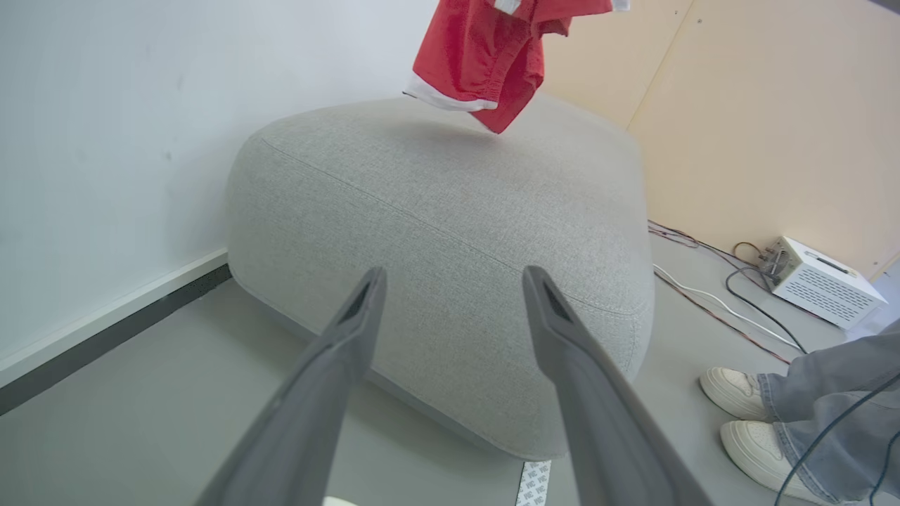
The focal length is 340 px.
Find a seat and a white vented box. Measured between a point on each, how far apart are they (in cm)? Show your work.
Seat: pixel (436, 211), depth ≈ 37.5 cm
White vented box: pixel (822, 280), depth ≈ 106.3 cm
Difference across the image ≈ 124.9 cm
Depth difference = 106.3 − 37.5 = 68.8 cm
Total distance = √(difference across the image² + depth difference²) = √(124.9² + 68.8²) = 142.6 cm
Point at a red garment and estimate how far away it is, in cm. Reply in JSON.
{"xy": [484, 48], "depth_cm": 40.7}
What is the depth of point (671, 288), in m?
1.023
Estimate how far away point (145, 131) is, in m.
0.397
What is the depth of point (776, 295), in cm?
114.3
